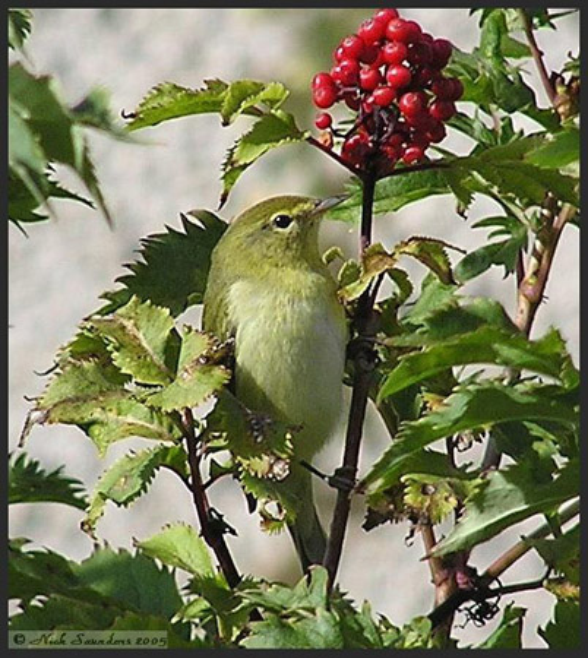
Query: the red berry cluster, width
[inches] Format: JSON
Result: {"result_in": 1.7}
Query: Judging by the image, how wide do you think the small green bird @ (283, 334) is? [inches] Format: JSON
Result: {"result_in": 1.9}
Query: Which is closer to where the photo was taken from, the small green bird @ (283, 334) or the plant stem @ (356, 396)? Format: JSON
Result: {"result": "plant stem"}
